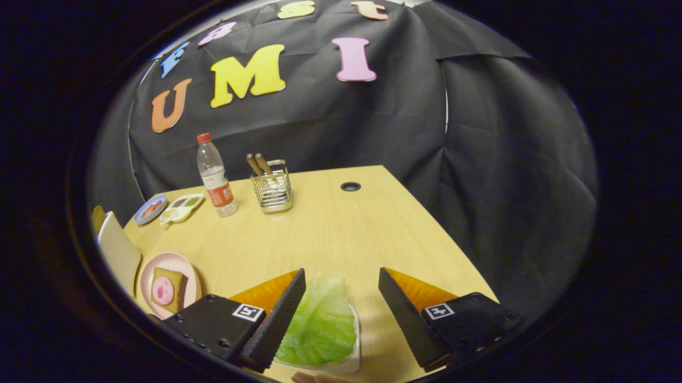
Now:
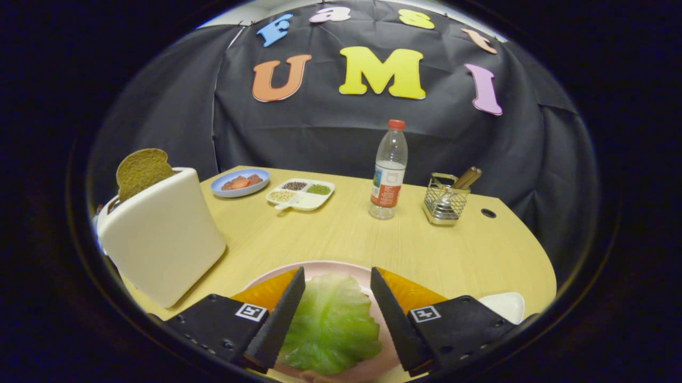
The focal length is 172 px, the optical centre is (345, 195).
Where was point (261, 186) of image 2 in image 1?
[161, 209]
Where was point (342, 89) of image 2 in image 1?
[213, 103]
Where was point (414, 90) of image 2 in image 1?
[274, 83]
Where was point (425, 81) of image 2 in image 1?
[286, 70]
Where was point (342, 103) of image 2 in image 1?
[216, 115]
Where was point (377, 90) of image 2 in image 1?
[241, 95]
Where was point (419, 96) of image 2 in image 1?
[279, 87]
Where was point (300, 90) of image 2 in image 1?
[183, 114]
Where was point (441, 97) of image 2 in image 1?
[302, 81]
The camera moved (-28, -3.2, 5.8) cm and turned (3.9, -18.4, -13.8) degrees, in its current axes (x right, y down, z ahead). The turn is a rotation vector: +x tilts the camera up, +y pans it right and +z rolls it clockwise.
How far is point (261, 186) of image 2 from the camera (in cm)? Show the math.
Match in image 1: (161, 209)
Lens distortion: too large to triangulate
Depth by eye ≈ 47.3 cm
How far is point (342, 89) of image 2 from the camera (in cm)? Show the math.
Match in image 1: (213, 103)
Lens distortion: too large to triangulate
Depth by eye ≈ 59.7 cm
